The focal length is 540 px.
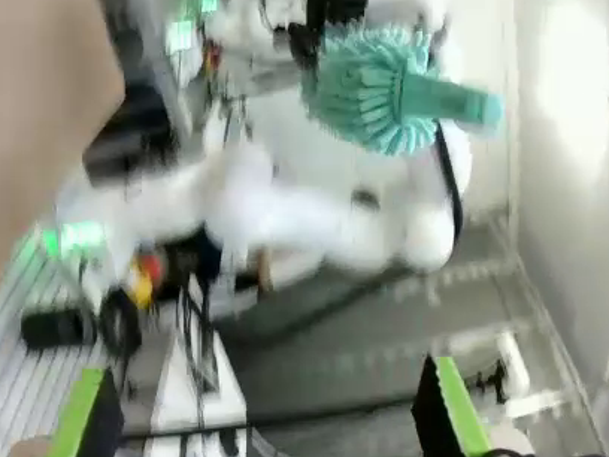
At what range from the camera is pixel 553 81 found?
2.89 metres

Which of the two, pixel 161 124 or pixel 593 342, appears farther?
pixel 593 342

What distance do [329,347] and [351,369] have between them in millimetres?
255

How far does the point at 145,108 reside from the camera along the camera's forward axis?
2.42 metres

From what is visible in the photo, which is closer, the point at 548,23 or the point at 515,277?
the point at 548,23

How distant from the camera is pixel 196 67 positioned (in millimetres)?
2002

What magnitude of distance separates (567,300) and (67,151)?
10.689 ft

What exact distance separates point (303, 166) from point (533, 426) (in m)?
2.29

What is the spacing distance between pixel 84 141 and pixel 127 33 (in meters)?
1.68

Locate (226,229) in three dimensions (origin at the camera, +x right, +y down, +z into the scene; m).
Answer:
(-0.128, 0.001, 0.872)

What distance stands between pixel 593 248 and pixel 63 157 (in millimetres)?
2856

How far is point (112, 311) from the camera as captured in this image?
3.546 ft

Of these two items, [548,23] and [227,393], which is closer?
[227,393]

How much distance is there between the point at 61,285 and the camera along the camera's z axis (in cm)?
90.0

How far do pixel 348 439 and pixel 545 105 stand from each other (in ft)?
7.69

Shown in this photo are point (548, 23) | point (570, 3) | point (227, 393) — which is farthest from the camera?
point (548, 23)

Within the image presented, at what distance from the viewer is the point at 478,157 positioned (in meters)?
3.84

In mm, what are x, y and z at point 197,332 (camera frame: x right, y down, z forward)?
(-265, 260, 1311)

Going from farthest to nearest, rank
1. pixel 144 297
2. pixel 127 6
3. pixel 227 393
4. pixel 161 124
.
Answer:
1. pixel 161 124
2. pixel 127 6
3. pixel 227 393
4. pixel 144 297

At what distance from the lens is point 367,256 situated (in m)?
0.92

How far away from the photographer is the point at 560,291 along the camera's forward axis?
3311 millimetres

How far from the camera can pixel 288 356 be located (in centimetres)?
360.7

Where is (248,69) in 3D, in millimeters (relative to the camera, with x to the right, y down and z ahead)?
(-270, -793, 2590)
